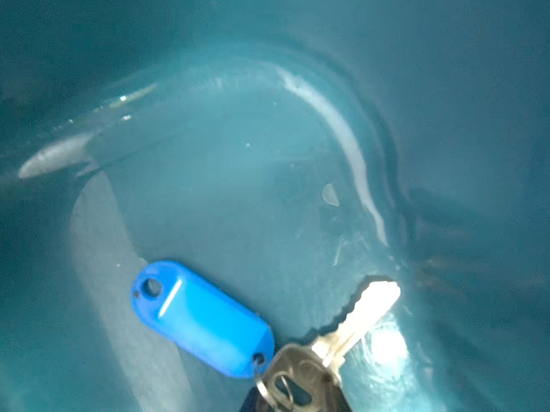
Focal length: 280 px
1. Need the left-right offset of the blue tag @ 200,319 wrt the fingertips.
left 1.0 inches
